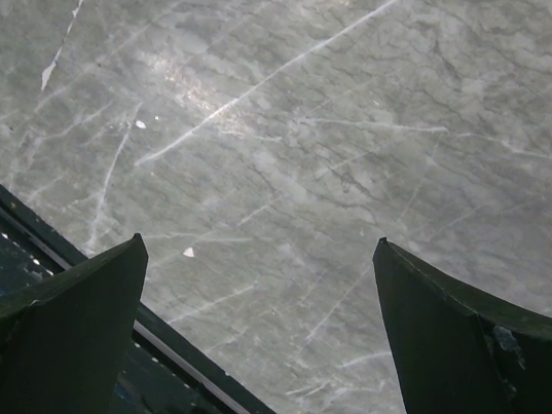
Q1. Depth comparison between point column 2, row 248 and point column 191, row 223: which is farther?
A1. point column 2, row 248

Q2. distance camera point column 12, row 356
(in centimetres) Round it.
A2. about 8 cm

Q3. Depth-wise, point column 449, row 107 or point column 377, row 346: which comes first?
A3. point column 449, row 107

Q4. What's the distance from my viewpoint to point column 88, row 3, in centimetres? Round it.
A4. about 28 cm

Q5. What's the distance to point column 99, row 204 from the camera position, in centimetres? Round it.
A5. about 33 cm

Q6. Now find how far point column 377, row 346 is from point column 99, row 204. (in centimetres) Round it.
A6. about 25 cm

